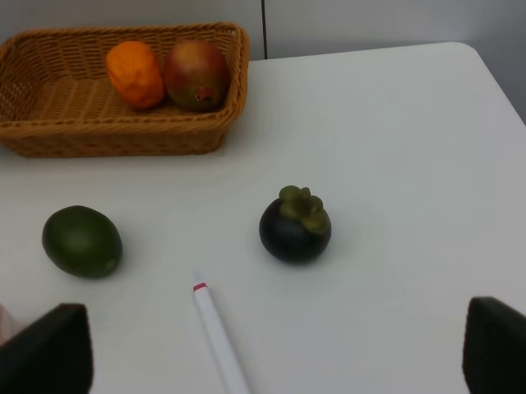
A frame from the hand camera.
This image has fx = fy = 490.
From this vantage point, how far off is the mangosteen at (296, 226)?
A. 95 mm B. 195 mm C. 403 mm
C. 403 mm
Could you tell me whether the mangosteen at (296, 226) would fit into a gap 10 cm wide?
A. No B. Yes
B. Yes
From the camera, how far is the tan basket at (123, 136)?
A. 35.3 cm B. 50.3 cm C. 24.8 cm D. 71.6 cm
B. 50.3 cm
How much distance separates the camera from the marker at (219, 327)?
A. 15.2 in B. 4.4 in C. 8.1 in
A. 15.2 in
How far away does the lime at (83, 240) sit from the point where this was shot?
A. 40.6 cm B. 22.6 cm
A. 40.6 cm
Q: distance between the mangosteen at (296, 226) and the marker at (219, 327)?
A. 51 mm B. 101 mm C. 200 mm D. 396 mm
B. 101 mm
